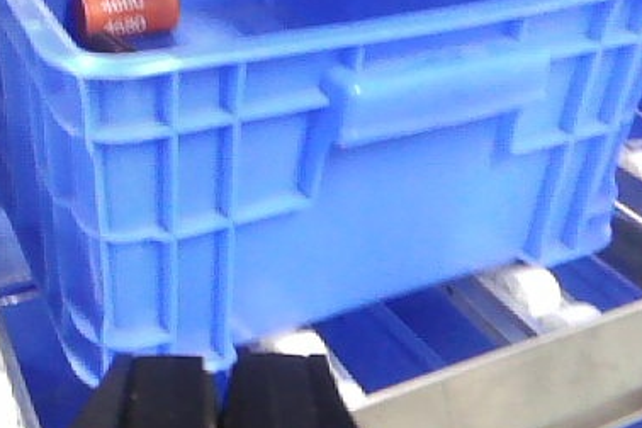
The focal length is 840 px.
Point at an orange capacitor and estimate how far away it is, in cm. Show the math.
Position in the image: (116, 7)
Edge pixels: (75, 13), (178, 3)
Apparent size = √((178 − 75)² + (13 − 3)²) = 103 px
Real size ≈ 8.6 cm
Distance = focal length × real size / apparent size = 840 × 8.6 / 103 = 70.1 cm
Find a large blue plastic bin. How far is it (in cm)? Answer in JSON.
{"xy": [384, 106], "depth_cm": 34.2}
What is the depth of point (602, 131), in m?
0.434
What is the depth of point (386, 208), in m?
0.397
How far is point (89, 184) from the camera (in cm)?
32.9
